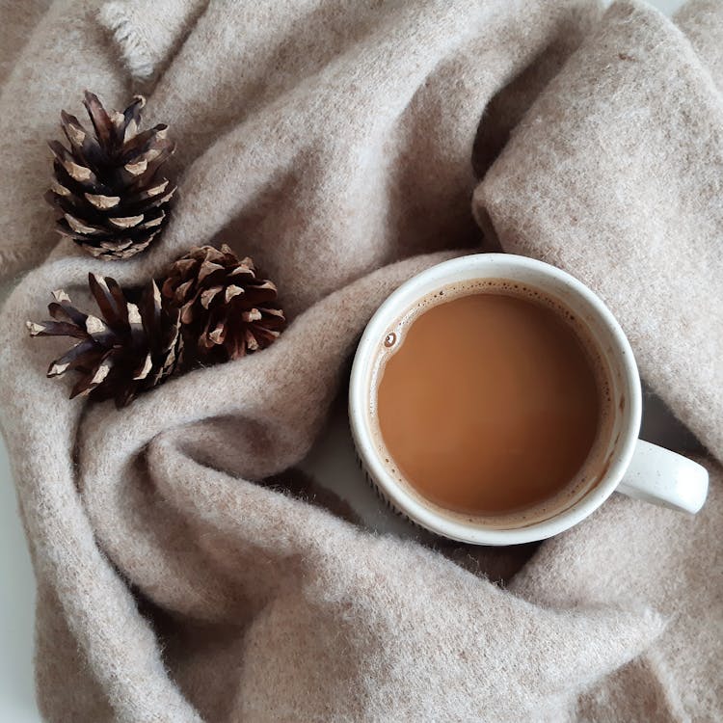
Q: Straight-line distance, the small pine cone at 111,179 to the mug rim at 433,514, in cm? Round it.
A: 14cm
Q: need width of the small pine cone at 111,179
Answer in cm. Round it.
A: 4cm
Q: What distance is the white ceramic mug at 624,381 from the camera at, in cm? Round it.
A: 35cm
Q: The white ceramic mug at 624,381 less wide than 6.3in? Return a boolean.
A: true
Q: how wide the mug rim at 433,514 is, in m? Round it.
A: 0.09m
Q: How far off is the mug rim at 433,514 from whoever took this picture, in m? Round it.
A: 0.35m
